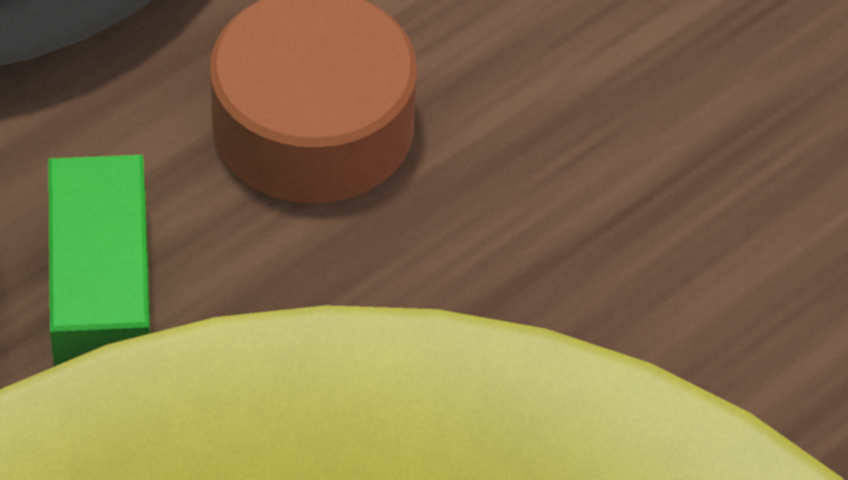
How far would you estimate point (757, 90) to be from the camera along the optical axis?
0.71m

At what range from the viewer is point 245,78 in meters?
0.68

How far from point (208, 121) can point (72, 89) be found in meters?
0.03

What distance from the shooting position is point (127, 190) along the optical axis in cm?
66.1

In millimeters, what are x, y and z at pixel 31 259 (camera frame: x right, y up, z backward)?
(-84, -4, -674)

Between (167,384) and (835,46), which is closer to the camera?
(167,384)

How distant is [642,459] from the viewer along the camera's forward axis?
626 millimetres

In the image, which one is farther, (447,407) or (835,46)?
(835,46)

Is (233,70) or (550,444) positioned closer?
(550,444)

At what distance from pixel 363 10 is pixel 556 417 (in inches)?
4.38

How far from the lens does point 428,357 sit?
63.5 cm

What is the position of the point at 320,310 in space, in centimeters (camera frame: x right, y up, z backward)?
(-2.1, -1.4, -63.8)

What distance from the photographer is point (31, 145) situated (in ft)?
2.27

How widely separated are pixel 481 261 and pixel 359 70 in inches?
1.92

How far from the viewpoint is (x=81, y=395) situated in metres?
0.63

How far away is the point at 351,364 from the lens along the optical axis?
2.082 feet

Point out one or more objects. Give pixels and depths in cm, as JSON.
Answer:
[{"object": "cylinder", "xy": [313, 97], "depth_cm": 67.5}]

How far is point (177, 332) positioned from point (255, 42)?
80 millimetres
